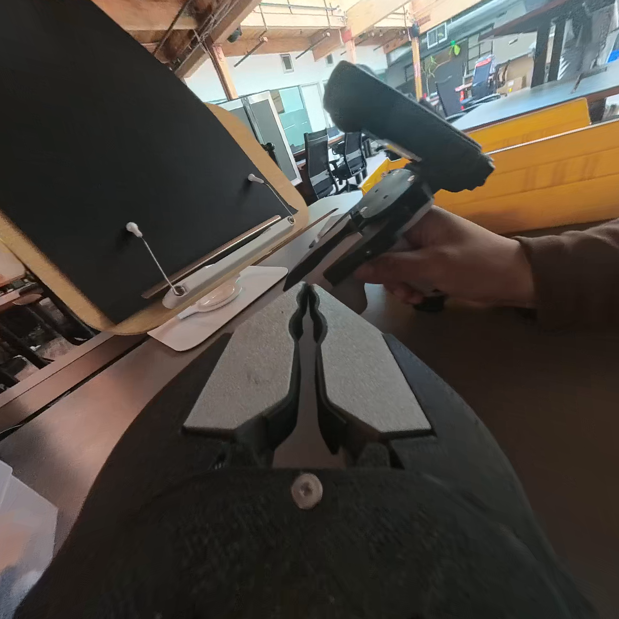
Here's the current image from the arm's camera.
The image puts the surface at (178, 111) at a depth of 37 cm.
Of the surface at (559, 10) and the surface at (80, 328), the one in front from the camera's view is the surface at (80, 328).
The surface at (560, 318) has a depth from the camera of 19 cm.
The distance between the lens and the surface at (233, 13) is 416 cm.
